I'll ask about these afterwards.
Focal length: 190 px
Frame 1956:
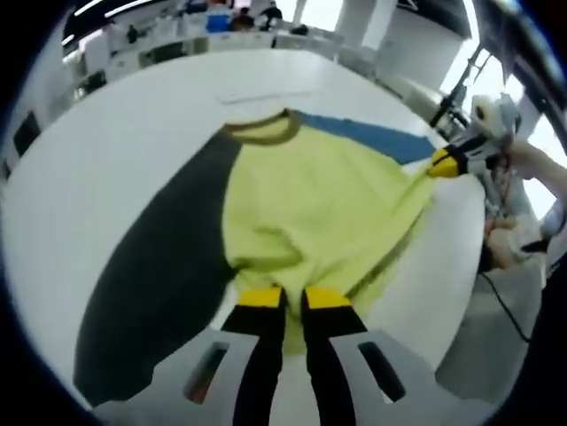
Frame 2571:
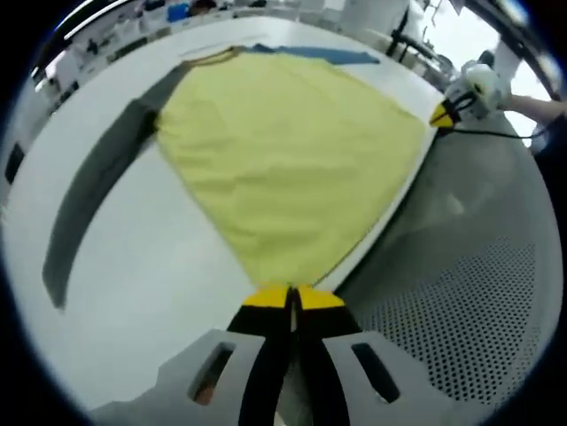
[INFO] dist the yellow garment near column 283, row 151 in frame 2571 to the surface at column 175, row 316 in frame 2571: 173 mm
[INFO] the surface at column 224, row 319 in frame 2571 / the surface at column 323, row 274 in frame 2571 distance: 80 mm
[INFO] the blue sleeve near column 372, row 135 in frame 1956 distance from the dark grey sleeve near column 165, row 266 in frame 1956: 416 mm
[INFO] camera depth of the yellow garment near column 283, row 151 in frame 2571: 178 mm
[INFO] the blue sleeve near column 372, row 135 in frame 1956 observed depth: 354 mm
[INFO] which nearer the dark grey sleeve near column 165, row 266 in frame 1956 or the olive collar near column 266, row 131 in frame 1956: The dark grey sleeve
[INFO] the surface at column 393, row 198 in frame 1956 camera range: 244 mm
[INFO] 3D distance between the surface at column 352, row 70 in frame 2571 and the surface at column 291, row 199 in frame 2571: 373 mm
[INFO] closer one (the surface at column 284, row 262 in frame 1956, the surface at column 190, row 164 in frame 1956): The surface at column 284, row 262 in frame 1956
